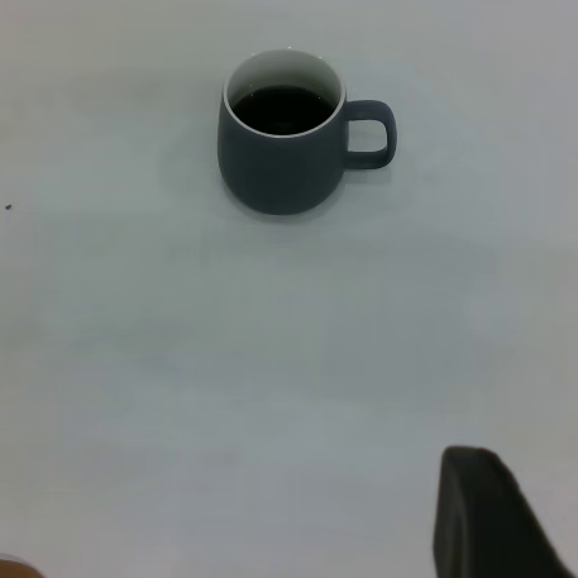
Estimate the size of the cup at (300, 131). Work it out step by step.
Physical size ≈ 10.9 cm
Edge pixels: (255, 54), (333, 188)
Size in pixels = √((333 - 255)² + (188 - 54)²) = 155 px
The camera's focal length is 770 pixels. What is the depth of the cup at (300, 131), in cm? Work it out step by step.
Distance from the camera = focal length · physical size / size in pixels = 770 · 10.9 / 155 = 54.1 cm
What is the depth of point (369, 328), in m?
0.522
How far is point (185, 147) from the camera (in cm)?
60.0
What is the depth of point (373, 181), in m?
0.583
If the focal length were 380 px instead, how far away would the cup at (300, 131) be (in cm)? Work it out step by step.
Distance from the camera = focal length · physical size / size in pixels = 380 · 10.9 / 155 = 26.7 cm
